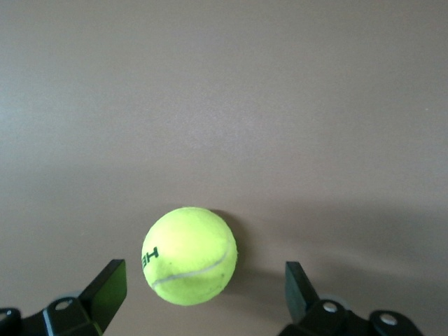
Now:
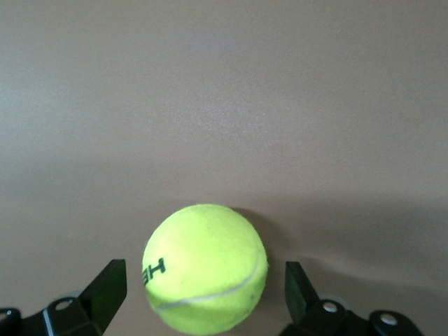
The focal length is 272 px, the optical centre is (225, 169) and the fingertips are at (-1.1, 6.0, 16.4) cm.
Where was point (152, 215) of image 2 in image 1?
[150, 216]
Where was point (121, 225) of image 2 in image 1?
[122, 225]
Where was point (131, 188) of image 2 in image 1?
[130, 193]
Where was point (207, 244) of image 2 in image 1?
[188, 236]
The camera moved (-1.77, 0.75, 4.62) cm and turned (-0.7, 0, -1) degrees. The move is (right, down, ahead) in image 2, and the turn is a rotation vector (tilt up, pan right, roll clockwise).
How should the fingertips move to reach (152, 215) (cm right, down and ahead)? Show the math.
Match in image 1: (150, 216)
Lens distortion: small
Corrected for the turn = (150, 216) rotated by (0.7, 0, 1) degrees = (149, 211)
Parallax in y = 211 - 215 = -4 px, too small to triangulate
Depth by eye: about 19.1 cm
Right of the camera = (x - centre x) * depth / focal length = (152 - 225) * 19.1 / 272 = -5.1 cm
Down from the camera = (y - centre y) * depth / focal length = (215 - 169) * 19.1 / 272 = 3.2 cm
Offset = (right, down, depth) - fingertips = (-5.1, 3.2, 19.1) - (-1.1, 6.0, 16.4) = (-4.0, -2.8, 2.7) cm
Is that point where the fingertips would close? no
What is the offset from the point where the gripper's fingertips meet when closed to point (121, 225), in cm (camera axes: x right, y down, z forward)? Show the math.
Match in image 1: (122, 225)
Lens distortion: small
Corrected for the turn = (122, 225) rotated by (0.7, 0, 1) degrees = (121, 220)
Parallax in y = 220 - 225 = -5 px, too small to triangulate
Depth by eye: about 19.7 cm
Right of the camera = (x - centre x) * depth / focal length = (121 - 225) * 19.7 / 272 = -7.5 cm
Down from the camera = (y - centre y) * depth / focal length = (225 - 169) * 19.7 / 272 = 4.1 cm
Offset = (right, down, depth) - fingertips = (-7.5, 4.1, 19.7) - (-1.1, 6.0, 16.4) = (-6.4, -1.9, 3.3) cm
Is that point where the fingertips would close? no
